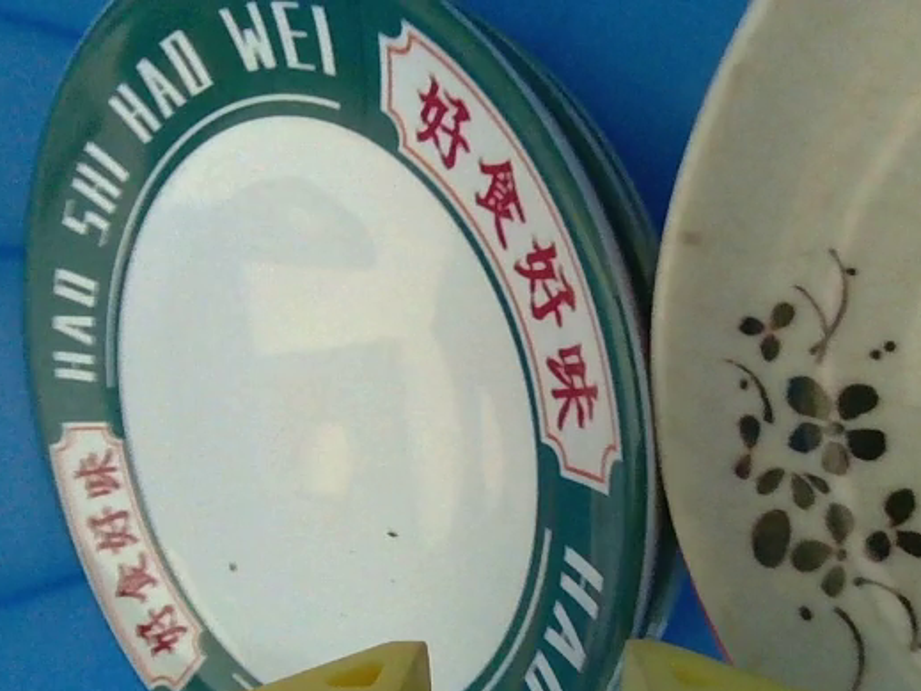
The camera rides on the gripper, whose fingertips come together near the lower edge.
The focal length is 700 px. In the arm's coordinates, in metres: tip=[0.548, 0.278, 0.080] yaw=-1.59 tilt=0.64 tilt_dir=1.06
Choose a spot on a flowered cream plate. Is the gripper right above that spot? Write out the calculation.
Flowered cream plate: pixel (911, 356)
Spot straight below the gripper: (586, 627)
Gap right in the picture ≈ 0.040 m
Gap up in the picture ≈ 0.044 m
Picture right, in the arm's axes = (cos(yaw), sin(yaw)) = (cos(-1.59), sin(-1.59)) = (-0.019, -1.000)
Picture up, in the arm's axes = (-sin(yaw), cos(yaw)) = (1.000, -0.019)
Move = gap right · picture right + gap up · picture up = 0.040 · (-0.019, -1.000) + 0.044 · (1.000, -0.019) = (0.043, -0.041) m
Goal = tip + move = (0.548, 0.278) + (0.043, -0.041) = (0.591, 0.237) m
Distance to move = √(0.043² + (-0.041)²) = 0.059 m
Lined up (within 0.02 m)? 0.059 ≥ 0.02, so no
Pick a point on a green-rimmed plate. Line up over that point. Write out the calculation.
Green-rimmed plate: pixel (325, 391)
Spot straight below the gripper: (586, 627)
Gap right in the picture ≈ -0.068 m
Gap up in the picture ≈ 0.031 m
Picture right, in the arm's axes = (cos(yaw), sin(yaw)) = (cos(-1.59), sin(-1.59)) = (-0.019, -1.000)
Picture up, in the arm's axes = (-sin(yaw), cos(yaw)) = (1.000, -0.019)
Move = gap right · picture right + gap up · picture up = -0.068 · (-0.019, -1.000) + 0.031 · (1.000, -0.019) = (0.032, 0.067) m
Goal = tip + move = (0.548, 0.278) + (0.032, 0.067) = (0.580, 0.345) m
Distance to move = √(0.032² + 0.067²) = 0.074 m
Already lined up (within 0.02 m)? 0.074 ≥ 0.02, so no
